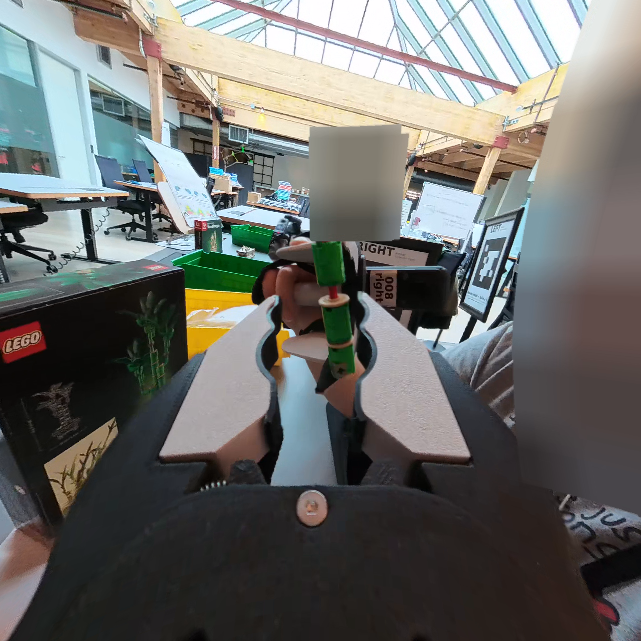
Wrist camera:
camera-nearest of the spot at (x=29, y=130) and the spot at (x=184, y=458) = the spot at (x=184, y=458)
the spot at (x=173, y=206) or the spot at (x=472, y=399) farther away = the spot at (x=173, y=206)
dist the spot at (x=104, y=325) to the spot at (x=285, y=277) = 0.179 metres
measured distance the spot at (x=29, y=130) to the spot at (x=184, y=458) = 6.843 metres
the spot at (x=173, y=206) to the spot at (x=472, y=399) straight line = 1.421 metres
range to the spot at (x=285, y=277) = 0.249 metres
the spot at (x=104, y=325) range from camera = 0.256 metres
